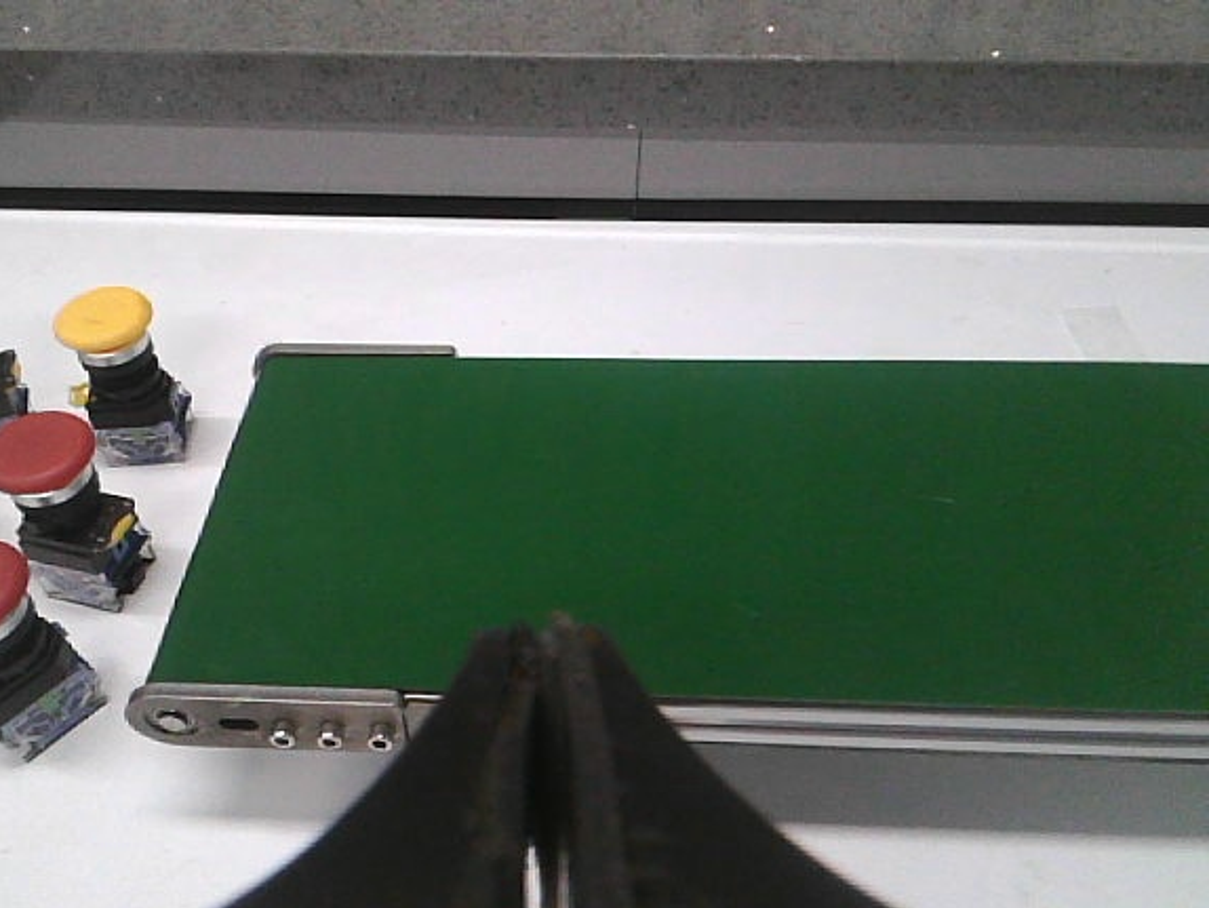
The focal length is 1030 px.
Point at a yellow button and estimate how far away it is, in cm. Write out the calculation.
Location: (102, 321)
Edge pixels: (55, 320), (150, 320)
Size in the image = 150 - 55 = 95 px
Real size ≈ 3.7 cm
Depth = focal length · real size / size in the image = 1030 · 3.7 / 95 = 40.1 cm
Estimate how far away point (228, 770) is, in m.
0.358
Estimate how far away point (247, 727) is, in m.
0.306
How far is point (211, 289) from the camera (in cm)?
54.9
